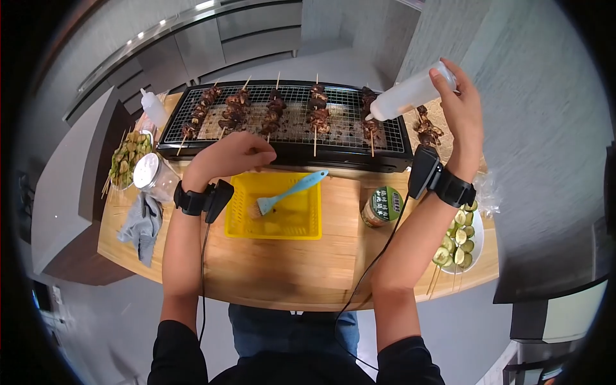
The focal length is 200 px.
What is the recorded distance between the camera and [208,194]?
26.0 centimetres

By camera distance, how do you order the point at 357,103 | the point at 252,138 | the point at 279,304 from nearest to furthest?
1. the point at 252,138
2. the point at 279,304
3. the point at 357,103

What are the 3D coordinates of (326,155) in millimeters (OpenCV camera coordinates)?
(18, -76, 434)

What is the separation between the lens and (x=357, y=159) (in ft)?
1.405

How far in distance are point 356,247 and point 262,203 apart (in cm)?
19.3

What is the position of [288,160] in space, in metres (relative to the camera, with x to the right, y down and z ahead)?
(-0.065, -0.064, 0.426)

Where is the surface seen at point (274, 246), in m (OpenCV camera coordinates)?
(-0.079, 0.101, 0.340)

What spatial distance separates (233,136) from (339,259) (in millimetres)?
271

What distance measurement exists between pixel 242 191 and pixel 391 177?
0.325 m

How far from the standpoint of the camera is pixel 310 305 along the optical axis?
32.2 cm

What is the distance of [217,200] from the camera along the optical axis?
0.274 meters

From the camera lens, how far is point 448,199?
20.0cm

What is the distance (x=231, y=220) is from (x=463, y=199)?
0.348 metres

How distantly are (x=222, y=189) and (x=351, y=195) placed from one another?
237 mm

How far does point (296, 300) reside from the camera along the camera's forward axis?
1.047 ft

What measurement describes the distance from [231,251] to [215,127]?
1.049ft

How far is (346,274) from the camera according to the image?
32.8 centimetres

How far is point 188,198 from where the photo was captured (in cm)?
22.1

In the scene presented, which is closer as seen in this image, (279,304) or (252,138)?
(252,138)

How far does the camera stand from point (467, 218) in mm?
364

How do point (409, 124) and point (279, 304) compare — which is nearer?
point (279, 304)

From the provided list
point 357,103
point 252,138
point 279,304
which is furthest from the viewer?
point 357,103
